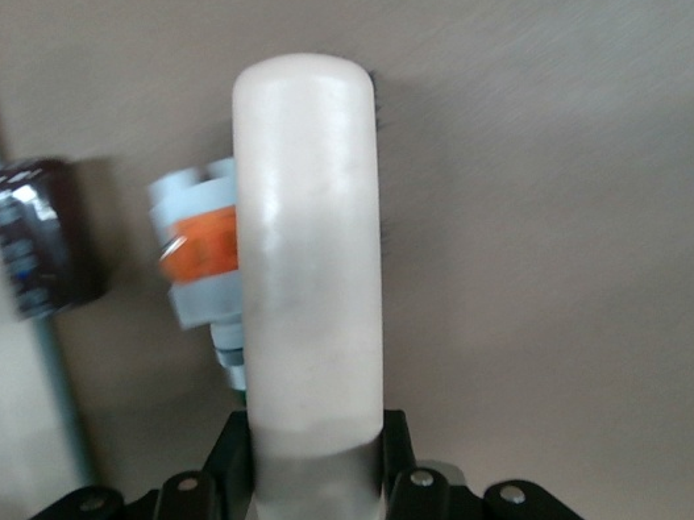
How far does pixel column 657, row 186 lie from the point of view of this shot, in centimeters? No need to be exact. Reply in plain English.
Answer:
The depth is 17 cm.
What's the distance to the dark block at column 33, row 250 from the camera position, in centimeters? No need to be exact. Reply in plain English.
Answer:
About 17 cm from the camera.
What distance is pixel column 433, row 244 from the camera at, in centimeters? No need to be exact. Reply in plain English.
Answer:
Depth: 18 cm.
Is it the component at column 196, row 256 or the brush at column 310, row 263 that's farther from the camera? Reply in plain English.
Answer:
The farther one is the component.
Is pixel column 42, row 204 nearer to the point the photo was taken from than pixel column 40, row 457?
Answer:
Yes.
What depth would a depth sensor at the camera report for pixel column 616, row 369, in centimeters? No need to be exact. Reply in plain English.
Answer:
Depth: 18 cm.
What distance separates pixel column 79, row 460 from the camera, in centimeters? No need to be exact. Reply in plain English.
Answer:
The camera is 20 cm from pixel column 79, row 460.
